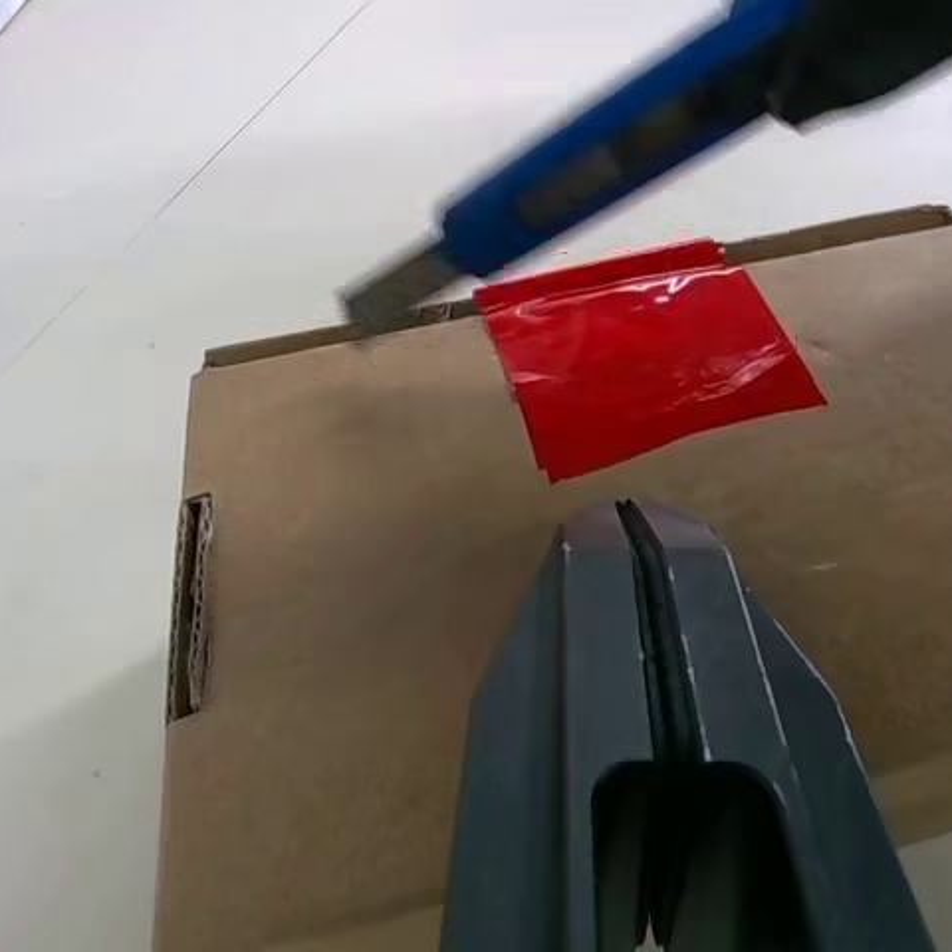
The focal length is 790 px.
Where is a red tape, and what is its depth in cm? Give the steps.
Location: (647, 354)
Opposite edges: (513, 387), (772, 311)
Span in the image = sqrt((772 - 513)^2 + (387 - 311)^2) = 270 px
Actual span ≈ 4.9 cm
Distance from the camera = focal length * actual span / span in the image = 790 * 4.9 / 270 = 14.3 cm
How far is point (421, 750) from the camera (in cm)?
8.9
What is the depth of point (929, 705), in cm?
9.1
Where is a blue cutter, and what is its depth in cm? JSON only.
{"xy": [607, 149], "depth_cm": 12.7}
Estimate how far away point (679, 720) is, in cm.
6.1
